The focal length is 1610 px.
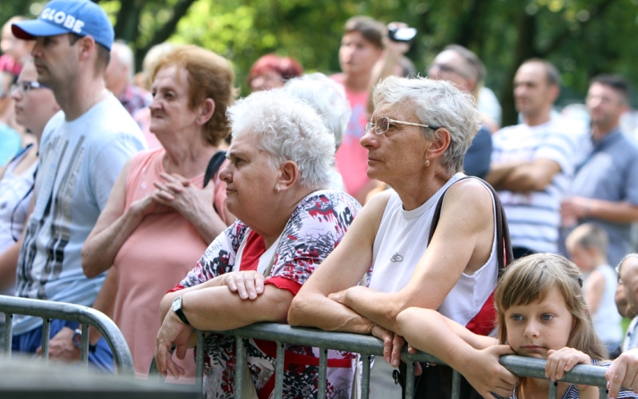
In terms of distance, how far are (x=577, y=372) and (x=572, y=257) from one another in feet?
36.5

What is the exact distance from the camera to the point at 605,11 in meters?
32.9

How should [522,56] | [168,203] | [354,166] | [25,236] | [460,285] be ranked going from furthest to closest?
[522,56] > [354,166] > [25,236] > [168,203] > [460,285]

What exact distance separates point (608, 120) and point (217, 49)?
21194 millimetres

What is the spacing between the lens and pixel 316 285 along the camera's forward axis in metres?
5.95

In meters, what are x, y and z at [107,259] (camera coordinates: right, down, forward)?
(-1.05, 0.30, 7.96)

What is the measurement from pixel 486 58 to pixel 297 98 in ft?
99.6

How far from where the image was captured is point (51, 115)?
10322mm

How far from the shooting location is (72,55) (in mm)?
9079

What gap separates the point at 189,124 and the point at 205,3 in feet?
96.1

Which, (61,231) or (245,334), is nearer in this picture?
(245,334)

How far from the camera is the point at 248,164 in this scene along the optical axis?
6.55 meters

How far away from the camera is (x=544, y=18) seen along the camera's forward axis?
109ft

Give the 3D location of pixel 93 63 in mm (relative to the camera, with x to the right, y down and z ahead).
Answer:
(-1299, -786, 9251)

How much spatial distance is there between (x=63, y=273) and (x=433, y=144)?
3.32m

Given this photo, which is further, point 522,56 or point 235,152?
point 522,56

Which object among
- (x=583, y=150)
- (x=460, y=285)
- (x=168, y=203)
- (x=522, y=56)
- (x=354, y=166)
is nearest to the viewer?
(x=460, y=285)

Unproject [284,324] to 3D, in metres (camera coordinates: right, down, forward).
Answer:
(-0.13, 0.47, 6.00)

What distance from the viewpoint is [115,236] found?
25.9 ft

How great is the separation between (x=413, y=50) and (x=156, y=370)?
27523mm

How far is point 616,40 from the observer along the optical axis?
33.3 metres

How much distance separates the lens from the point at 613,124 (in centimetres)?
1545

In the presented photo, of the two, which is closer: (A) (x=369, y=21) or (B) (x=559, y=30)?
(A) (x=369, y=21)
